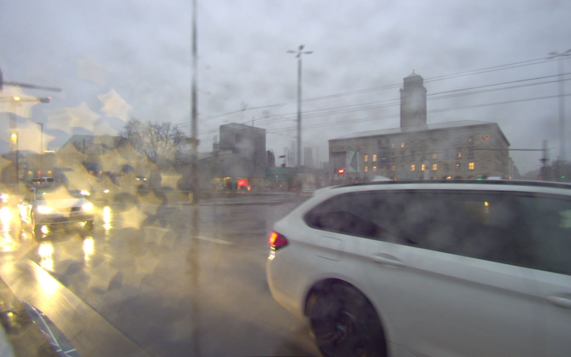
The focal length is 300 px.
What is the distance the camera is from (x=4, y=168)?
52700mm

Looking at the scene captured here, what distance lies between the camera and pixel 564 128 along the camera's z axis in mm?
29547

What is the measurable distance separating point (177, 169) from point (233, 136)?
22.0 metres

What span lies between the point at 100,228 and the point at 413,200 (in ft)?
34.5

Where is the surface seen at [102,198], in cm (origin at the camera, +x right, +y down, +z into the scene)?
(-1297, 149, 2155)

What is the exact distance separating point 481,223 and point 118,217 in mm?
13795

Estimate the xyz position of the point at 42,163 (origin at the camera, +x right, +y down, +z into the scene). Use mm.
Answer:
(-29650, -1720, 36923)

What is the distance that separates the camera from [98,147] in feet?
94.1

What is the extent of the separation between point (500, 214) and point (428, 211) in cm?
54

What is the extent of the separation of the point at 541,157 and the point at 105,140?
42973 mm

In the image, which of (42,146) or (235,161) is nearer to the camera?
(42,146)

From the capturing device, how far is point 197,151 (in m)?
19.2

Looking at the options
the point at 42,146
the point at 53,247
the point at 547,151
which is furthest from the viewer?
the point at 42,146

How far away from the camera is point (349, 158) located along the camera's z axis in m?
67.1

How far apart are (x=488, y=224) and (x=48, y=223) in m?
12.7

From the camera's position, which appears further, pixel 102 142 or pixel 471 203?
pixel 102 142

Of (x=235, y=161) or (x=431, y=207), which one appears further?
(x=235, y=161)

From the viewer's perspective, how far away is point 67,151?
3557cm

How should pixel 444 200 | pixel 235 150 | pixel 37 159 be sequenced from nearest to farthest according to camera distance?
pixel 444 200, pixel 37 159, pixel 235 150

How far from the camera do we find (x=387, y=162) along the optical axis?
42.1 meters

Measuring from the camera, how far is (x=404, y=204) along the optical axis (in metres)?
2.31

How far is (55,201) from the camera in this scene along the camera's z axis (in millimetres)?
10962

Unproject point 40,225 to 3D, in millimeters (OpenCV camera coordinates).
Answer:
(-8411, 1651, 10376)
